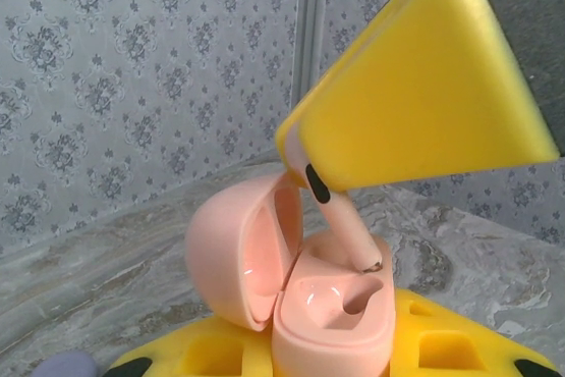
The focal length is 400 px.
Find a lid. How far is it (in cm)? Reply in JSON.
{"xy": [243, 235], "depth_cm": 6.4}
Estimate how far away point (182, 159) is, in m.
0.675
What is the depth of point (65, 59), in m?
0.479
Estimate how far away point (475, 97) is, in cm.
6.0
